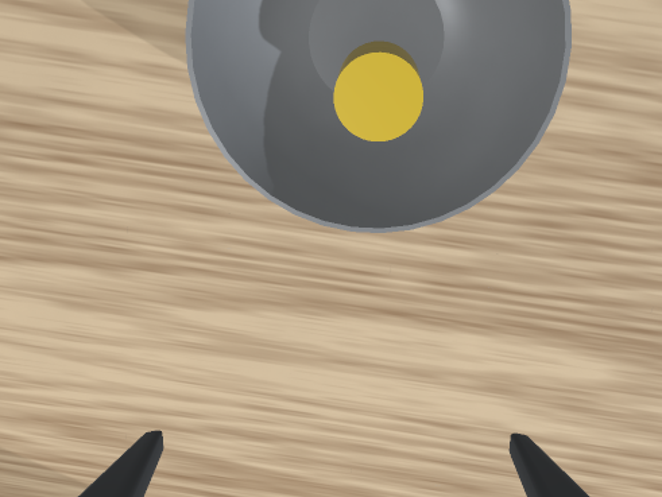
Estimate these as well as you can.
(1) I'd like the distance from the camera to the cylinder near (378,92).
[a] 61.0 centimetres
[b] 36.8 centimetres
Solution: [b]
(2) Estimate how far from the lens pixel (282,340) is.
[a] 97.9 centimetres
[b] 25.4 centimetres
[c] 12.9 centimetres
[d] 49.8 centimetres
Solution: [d]
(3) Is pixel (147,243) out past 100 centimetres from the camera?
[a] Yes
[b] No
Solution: [b]
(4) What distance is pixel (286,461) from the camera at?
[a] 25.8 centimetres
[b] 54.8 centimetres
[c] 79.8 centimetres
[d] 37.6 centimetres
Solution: [b]
